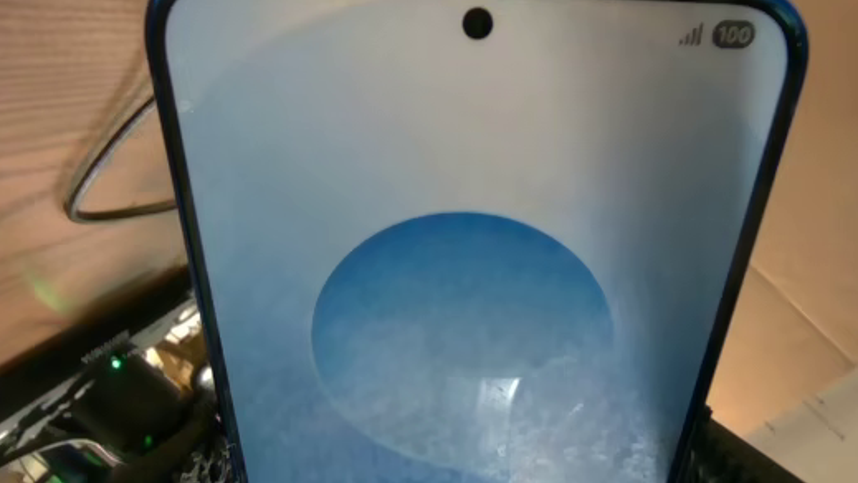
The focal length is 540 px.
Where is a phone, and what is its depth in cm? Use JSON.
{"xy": [475, 144], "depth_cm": 7.2}
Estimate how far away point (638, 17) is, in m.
0.07
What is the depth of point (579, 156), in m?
0.07
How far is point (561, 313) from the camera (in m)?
0.08
